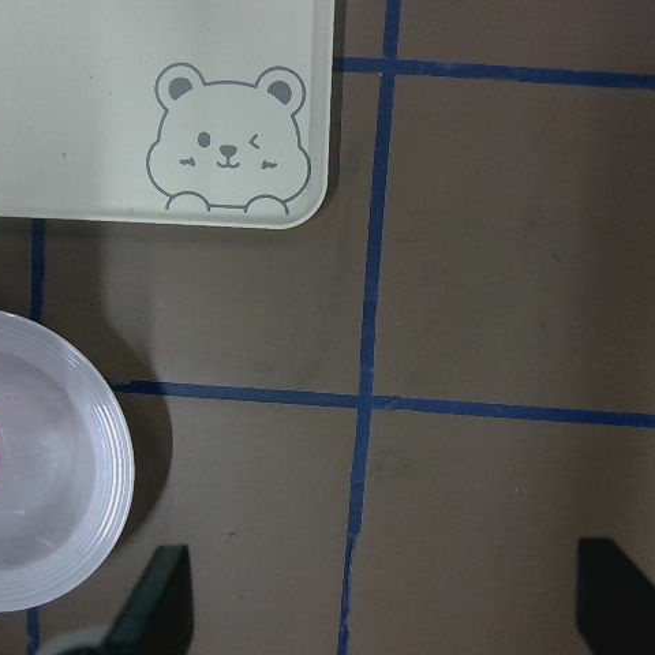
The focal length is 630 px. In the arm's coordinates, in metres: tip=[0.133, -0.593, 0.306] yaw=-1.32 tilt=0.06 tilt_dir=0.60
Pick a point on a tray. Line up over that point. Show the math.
Tray: pixel (92, 109)
Going straight down, the gripper lands at: (360, 384)
Offset right in the image ≈ -0.183 m
Offset up in the image ≈ 0.200 m
Image right, in the arm's axes = (cos(yaw), sin(yaw)) = (cos(-1.32), sin(-1.32)) = (0.248, -0.969)
Image up, in the arm's axes = (-sin(yaw), cos(yaw)) = (0.969, 0.248)
Move = offset right · image right + offset up · image up = -0.183 · (0.248, -0.969) + 0.200 · (0.969, 0.248) = (0.148, 0.227) m
Target = tip + move = (0.133, -0.593) + (0.148, 0.227) = (0.281, -0.366) m
Distance to move = √(0.148² + 0.227²) = 0.271 m
Lined up before moving (within 0.02 m)? 0.271 ≥ 0.02, so no
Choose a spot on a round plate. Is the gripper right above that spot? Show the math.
Round plate: pixel (25, 539)
Going straight down, the gripper lands at: (360, 384)
Offset right in the image ≈ -0.252 m
Offset up in the image ≈ -0.109 m
Image right, in the arm's axes = (cos(yaw), sin(yaw)) = (cos(-1.32), sin(-1.32)) = (0.248, -0.969)
Image up, in the arm's axes = (-sin(yaw), cos(yaw)) = (0.969, 0.248)
Move = offset right · image right + offset up · image up = -0.252 · (0.248, -0.969) + (-0.109) · (0.969, 0.248) = (-0.168, 0.217) m
Target = tip + move = (0.133, -0.593) + (-0.168, 0.217) = (-0.035, -0.376) m
Distance to move = √((-0.168)² + 0.217²) = 0.274 m
Lined up (within 0.02 m)? 0.274 ≥ 0.02, so no
